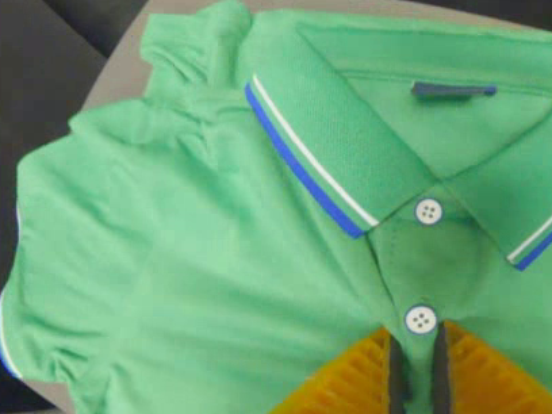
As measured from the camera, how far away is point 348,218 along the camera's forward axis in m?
0.162

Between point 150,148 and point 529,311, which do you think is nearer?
point 529,311

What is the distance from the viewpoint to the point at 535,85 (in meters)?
0.162

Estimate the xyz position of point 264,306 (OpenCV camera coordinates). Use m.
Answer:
(-0.007, 0.045, 0.170)

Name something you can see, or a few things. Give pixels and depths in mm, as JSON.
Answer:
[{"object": "green polo shirt", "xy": [223, 263], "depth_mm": 179}]

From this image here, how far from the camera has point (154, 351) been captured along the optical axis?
0.585 feet

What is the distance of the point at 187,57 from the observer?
0.686 ft

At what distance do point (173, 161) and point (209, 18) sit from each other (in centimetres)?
8.7

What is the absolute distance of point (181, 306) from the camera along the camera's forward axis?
178mm

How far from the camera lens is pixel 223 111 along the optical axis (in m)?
0.196

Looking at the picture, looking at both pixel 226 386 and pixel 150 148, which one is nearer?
pixel 226 386

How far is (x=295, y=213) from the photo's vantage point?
6.80 inches

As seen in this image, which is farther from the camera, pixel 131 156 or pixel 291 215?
pixel 131 156

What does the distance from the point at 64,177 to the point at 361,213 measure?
0.533ft

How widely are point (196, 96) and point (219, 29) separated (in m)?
0.043

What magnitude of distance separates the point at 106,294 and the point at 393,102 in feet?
0.551

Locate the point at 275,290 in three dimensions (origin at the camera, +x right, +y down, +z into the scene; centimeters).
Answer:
(-0.2, 3.7, 17.1)

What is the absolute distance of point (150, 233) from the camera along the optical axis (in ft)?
0.641
